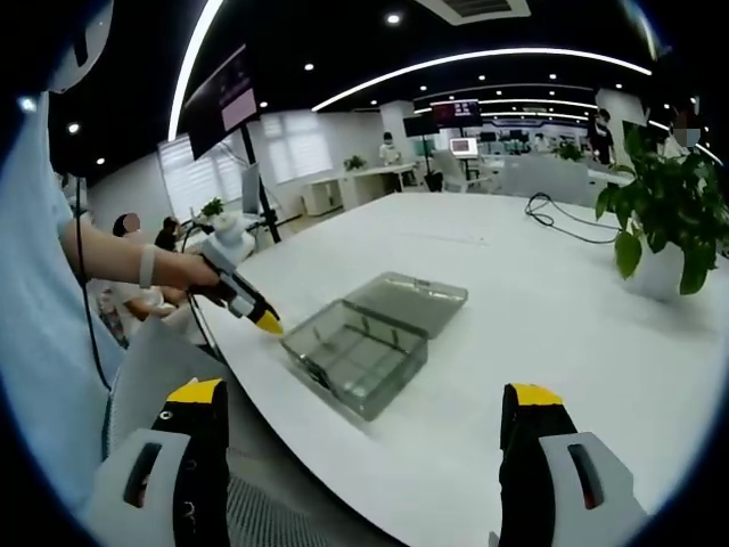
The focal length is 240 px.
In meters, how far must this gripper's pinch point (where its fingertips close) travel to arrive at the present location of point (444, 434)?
0.14

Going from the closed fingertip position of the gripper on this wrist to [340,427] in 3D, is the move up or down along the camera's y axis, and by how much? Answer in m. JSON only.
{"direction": "down", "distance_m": 0.099}

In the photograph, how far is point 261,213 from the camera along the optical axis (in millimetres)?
1053

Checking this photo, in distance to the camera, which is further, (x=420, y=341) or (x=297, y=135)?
(x=297, y=135)

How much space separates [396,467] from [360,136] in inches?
262.37

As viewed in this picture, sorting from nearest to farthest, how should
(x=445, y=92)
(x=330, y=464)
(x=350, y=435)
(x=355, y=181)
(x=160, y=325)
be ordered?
(x=330, y=464) → (x=350, y=435) → (x=160, y=325) → (x=355, y=181) → (x=445, y=92)

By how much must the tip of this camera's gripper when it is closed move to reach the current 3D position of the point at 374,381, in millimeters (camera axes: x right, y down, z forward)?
(7, 62, 147)

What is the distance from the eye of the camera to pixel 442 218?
78.1 centimetres

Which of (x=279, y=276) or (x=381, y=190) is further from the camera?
(x=381, y=190)

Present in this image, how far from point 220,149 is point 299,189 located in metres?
2.00

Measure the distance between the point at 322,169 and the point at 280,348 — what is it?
18.237 feet

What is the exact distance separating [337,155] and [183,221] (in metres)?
3.83

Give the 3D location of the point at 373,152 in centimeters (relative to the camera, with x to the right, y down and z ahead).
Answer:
(20.4, -337.3, 580.3)

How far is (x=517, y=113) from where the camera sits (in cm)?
403.5

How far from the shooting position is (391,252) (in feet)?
1.98

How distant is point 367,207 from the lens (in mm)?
1160

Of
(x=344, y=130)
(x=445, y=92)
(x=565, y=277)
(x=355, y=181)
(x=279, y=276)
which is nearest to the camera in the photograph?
(x=565, y=277)

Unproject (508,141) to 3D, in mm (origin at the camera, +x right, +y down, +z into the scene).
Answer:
(3614, -3455, 4575)

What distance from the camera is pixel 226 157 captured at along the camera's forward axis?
12.554 feet

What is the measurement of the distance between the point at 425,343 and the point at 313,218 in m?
4.92

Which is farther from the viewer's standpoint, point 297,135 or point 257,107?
point 297,135

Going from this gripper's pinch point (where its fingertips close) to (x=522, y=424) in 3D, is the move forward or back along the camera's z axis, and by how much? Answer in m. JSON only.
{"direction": "back", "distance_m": 0.061}

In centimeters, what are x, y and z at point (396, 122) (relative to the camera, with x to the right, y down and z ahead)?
(77.7, -384.4, 500.8)

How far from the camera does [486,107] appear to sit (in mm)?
4430

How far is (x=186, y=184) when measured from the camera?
345.8cm

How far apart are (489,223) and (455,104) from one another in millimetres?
2348

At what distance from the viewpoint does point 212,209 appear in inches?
108.61
